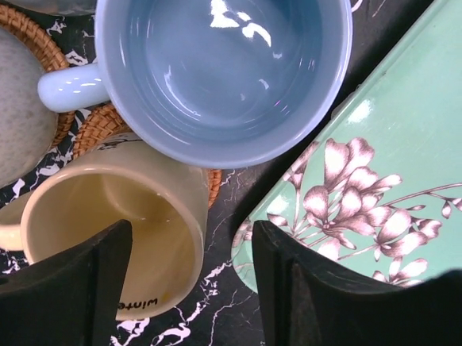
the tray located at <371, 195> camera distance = 22cm.
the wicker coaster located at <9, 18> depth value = 19cm.
